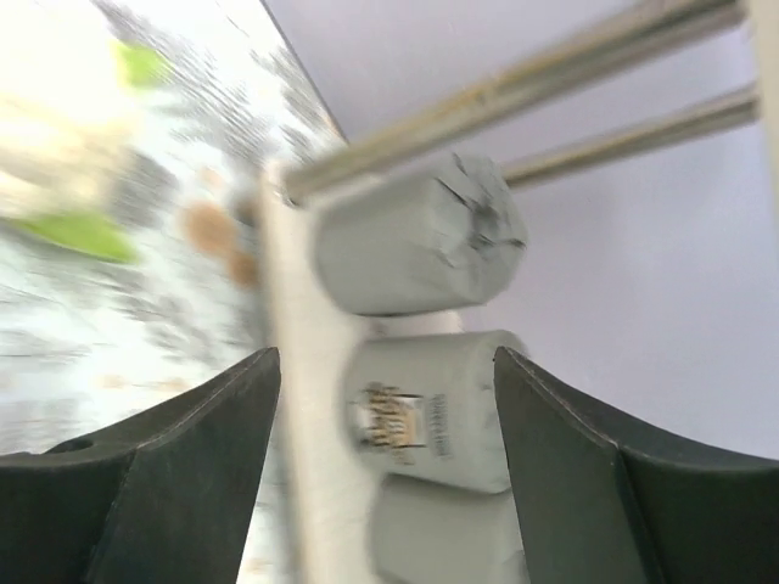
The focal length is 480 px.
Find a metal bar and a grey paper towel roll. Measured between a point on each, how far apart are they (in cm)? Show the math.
Metal bar: pixel (582, 61), depth ≈ 19.6 cm
Grey paper towel roll: pixel (431, 240), depth ≈ 27.9 cm
Offset across the image ≈ 8.5 cm
Depth offset = 27.9 − 19.6 = 8.3 cm
Straight-line distance = √(offset across the image² + depth offset²) = √(8.5² + 8.3²) = 11.9 cm
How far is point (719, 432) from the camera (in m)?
0.526
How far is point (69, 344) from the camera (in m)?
0.290
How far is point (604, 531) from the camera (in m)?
0.074
